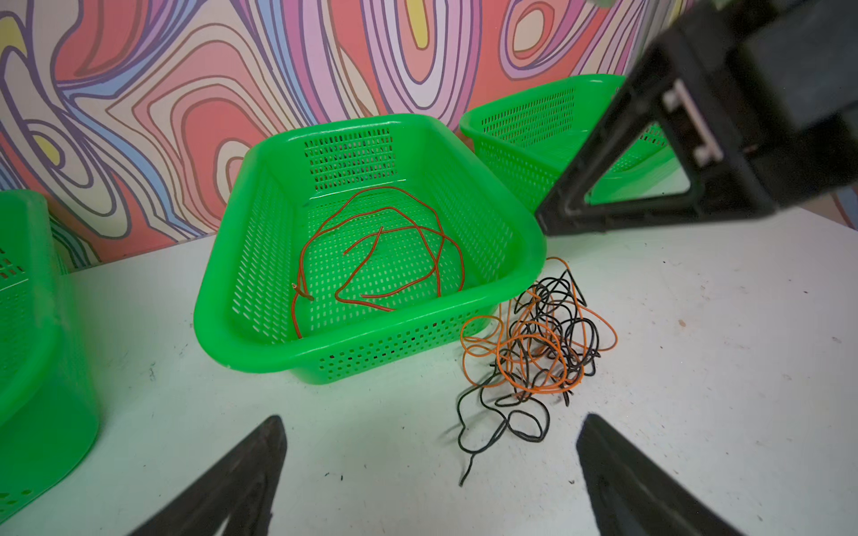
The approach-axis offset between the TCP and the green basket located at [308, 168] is 404 mm.
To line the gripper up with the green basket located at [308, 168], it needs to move 185 mm to the left.
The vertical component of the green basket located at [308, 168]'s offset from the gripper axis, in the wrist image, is 4 mm up.
